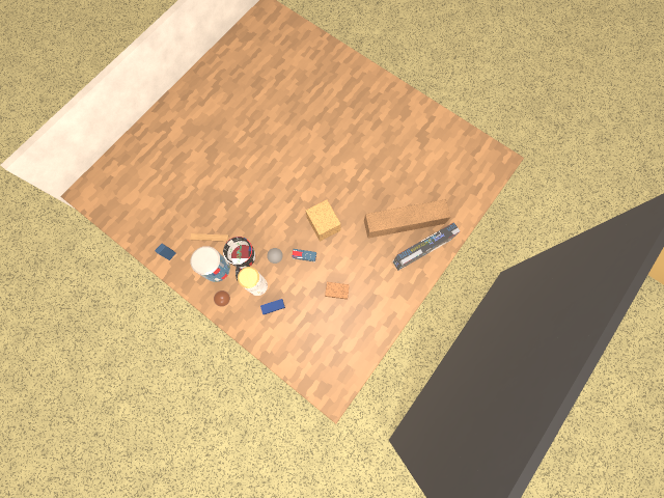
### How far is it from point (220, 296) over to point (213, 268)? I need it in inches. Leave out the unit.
3.6

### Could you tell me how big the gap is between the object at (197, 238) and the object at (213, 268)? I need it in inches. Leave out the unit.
1.7

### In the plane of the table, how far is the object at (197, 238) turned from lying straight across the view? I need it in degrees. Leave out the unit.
3

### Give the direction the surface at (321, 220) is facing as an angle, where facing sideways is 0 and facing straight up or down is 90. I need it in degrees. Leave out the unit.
90

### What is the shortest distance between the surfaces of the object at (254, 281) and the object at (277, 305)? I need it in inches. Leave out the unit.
1.1

